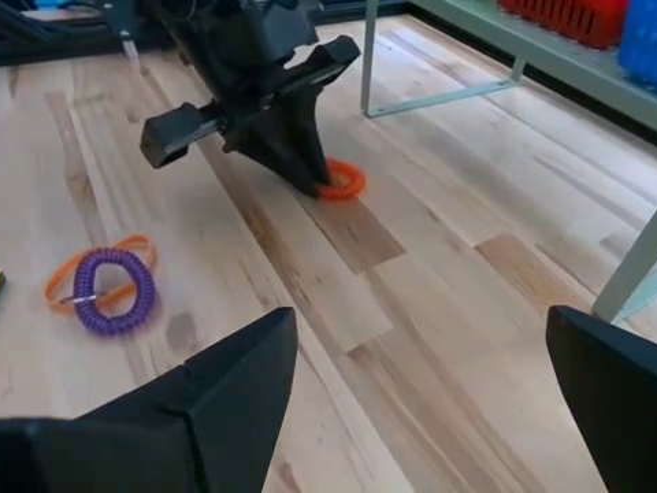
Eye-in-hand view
Best lateral move for the gripper to clear the red basket @ 586,19: left.
Measured against the red basket @ 586,19, the purple coil falls to the left in the image.
Vertical direction in the photo, the red basket @ 586,19 to the purple coil: down.
